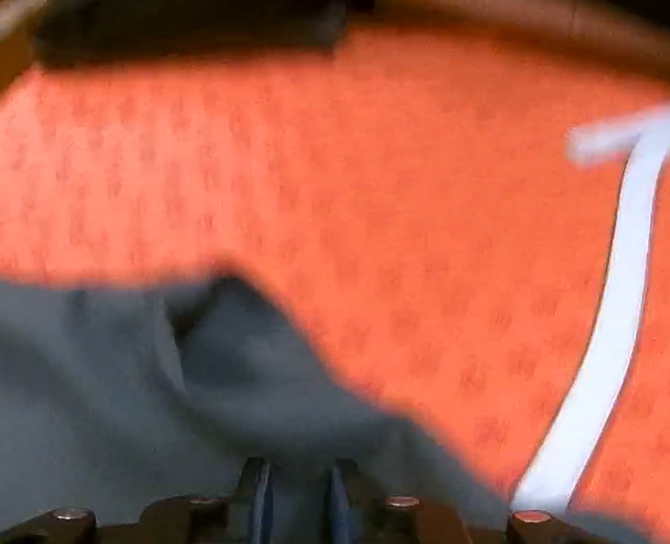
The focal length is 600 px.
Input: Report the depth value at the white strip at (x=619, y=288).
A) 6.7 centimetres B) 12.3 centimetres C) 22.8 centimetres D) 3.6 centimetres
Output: C
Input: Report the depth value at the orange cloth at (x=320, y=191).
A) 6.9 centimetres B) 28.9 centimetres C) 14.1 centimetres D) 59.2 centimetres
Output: B
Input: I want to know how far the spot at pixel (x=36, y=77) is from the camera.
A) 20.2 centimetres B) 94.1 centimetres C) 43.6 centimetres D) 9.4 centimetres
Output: C
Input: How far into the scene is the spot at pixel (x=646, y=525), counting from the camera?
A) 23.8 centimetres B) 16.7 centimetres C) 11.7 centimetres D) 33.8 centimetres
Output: B
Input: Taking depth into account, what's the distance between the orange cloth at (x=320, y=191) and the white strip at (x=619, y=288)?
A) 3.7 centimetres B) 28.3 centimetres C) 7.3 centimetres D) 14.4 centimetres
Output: D
